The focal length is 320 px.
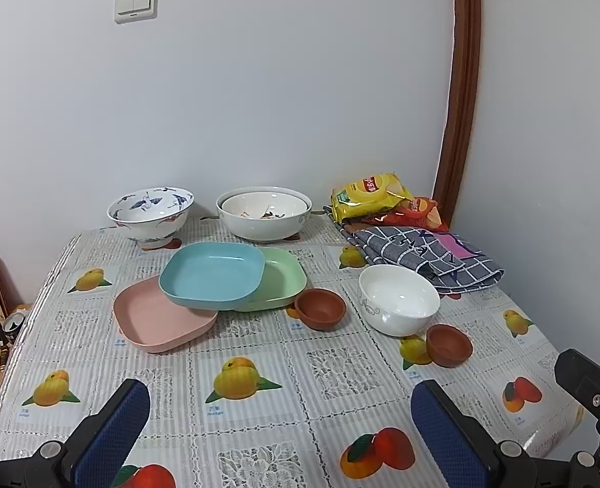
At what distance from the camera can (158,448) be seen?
24.2cm

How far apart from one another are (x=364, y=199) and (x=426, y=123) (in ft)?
1.080

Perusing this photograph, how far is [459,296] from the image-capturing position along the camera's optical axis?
1.719 ft

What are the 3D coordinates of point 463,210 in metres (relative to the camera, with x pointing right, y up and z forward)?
(0.470, 0.111, 0.824)

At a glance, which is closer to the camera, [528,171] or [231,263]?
[231,263]

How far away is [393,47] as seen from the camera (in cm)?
65.9

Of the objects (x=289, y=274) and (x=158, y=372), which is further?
(x=289, y=274)

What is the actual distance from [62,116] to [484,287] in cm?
96.0

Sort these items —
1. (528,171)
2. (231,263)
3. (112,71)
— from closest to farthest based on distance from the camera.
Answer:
(231,263)
(112,71)
(528,171)

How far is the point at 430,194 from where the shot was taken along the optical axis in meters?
0.893

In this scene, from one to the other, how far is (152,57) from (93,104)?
162mm

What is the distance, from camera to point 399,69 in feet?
2.274

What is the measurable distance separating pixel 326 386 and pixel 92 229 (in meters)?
0.645

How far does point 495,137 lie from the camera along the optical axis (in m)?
0.672

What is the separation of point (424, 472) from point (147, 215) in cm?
68.4

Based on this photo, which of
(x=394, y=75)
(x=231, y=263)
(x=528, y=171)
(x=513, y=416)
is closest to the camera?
(x=513, y=416)

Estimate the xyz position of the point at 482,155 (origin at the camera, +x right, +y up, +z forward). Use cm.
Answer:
(48.9, 25.6, 72.7)

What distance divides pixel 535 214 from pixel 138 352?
82.1 cm

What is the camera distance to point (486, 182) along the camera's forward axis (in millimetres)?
728

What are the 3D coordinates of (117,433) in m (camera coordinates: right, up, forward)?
(-0.055, -0.055, 0.071)

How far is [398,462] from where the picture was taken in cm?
25.4

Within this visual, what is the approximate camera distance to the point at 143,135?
0.604 m
